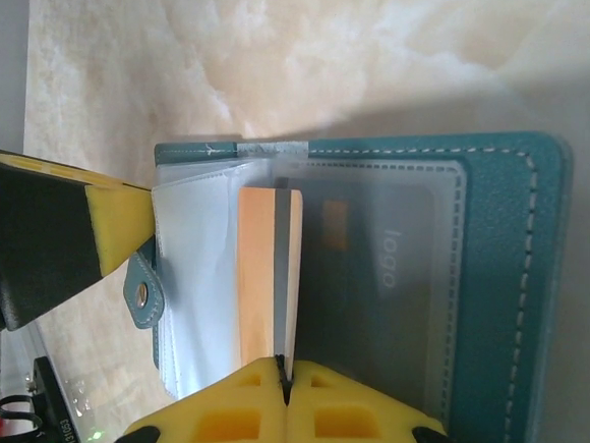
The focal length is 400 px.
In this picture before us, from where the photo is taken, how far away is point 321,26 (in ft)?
0.358

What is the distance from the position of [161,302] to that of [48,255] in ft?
0.141

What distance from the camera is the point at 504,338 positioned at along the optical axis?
73 mm

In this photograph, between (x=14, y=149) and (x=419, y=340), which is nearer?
(x=419, y=340)

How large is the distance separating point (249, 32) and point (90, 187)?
0.076 meters

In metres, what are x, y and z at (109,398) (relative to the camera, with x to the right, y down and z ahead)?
(-0.121, 0.116, 0.254)

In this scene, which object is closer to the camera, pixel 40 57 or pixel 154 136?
pixel 154 136

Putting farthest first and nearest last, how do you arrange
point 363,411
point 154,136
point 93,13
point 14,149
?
1. point 14,149
2. point 93,13
3. point 154,136
4. point 363,411

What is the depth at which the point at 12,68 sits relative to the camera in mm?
421

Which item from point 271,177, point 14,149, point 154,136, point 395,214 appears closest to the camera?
point 395,214

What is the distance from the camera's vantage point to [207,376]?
0.149 m

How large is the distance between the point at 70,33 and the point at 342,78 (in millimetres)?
233

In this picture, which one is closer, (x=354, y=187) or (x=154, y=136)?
(x=354, y=187)

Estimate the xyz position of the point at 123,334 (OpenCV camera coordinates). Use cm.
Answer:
(-9.9, 6.5, 22.7)

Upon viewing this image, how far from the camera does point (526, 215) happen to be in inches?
2.79

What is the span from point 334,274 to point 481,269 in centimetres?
3.7

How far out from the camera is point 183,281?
0.154m

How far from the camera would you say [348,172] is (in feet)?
0.324

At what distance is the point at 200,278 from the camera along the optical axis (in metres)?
0.147

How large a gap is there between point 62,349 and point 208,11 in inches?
12.12

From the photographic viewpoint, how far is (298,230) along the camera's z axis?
92mm

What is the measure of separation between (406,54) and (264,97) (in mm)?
49

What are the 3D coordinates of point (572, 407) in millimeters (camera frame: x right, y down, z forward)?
(51, 34, 73)
